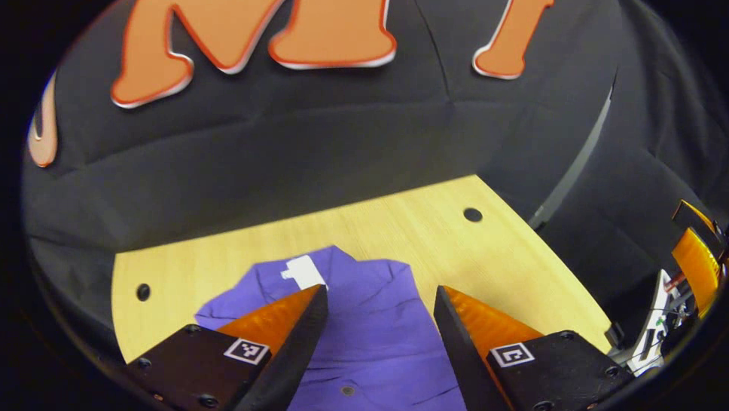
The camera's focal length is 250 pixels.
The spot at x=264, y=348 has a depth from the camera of 71 millimeters.
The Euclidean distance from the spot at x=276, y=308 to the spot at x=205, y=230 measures 452 millimeters.
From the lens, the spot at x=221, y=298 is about 393 millimeters away.
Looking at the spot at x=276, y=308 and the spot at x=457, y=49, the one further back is the spot at x=457, y=49.
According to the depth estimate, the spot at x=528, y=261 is 486 millimeters from the camera.
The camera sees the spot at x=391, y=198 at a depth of 600 millimeters.
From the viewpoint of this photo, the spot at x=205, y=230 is 448 millimeters away.
